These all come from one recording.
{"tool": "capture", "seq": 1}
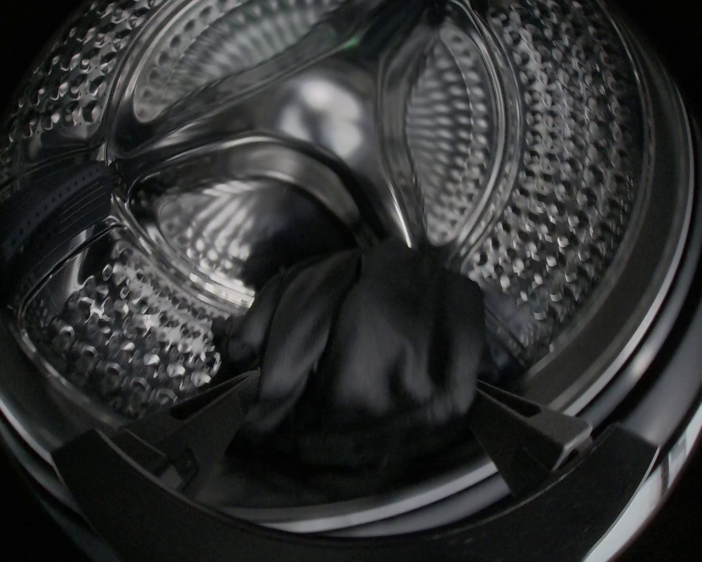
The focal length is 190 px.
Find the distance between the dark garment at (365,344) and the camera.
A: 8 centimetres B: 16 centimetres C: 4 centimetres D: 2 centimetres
A
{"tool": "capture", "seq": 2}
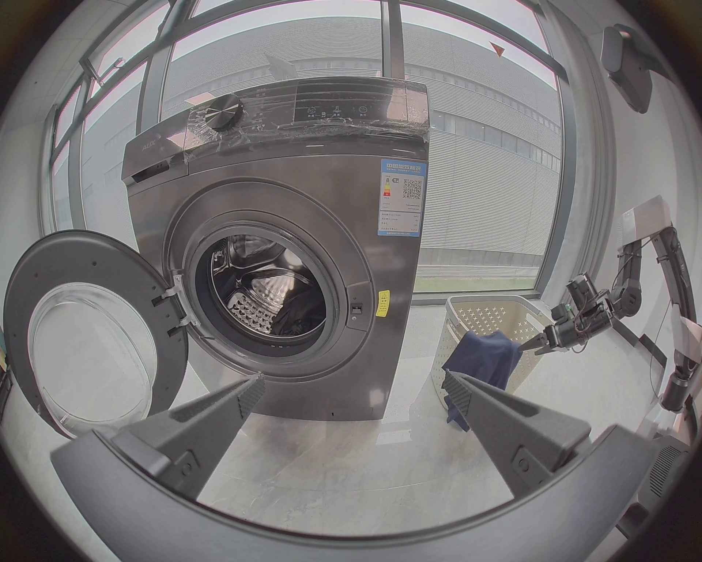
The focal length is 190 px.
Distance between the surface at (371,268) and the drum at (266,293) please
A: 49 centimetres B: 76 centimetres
A
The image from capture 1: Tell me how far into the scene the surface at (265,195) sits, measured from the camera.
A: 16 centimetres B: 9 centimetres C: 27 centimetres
A
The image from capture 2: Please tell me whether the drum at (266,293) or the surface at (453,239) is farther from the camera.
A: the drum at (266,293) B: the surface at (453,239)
B
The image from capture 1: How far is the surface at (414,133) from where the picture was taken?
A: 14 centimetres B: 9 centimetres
A
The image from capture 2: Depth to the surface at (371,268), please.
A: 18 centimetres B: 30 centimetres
B
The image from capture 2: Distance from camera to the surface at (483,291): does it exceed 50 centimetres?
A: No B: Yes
B
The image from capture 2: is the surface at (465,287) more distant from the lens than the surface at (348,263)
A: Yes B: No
A
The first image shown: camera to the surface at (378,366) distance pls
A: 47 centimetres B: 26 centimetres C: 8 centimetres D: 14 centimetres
C
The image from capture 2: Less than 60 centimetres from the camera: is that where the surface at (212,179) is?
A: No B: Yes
B
